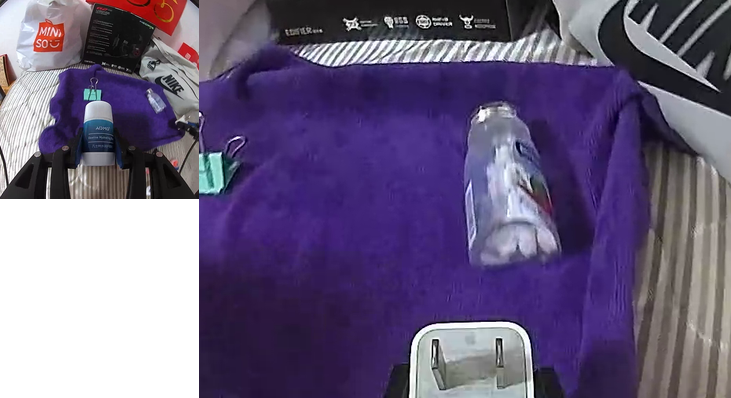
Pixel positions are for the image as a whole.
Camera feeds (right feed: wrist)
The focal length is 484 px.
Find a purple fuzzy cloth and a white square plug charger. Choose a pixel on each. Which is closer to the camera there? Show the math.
Purple fuzzy cloth: at (338, 226), depth: about 24.5 cm
White square plug charger: at (471, 387), depth: about 10.7 cm
Compare the depths: 10.7 < 24.5
Answer: white square plug charger
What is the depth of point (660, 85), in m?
0.212
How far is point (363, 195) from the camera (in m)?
0.253
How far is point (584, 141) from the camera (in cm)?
23.0
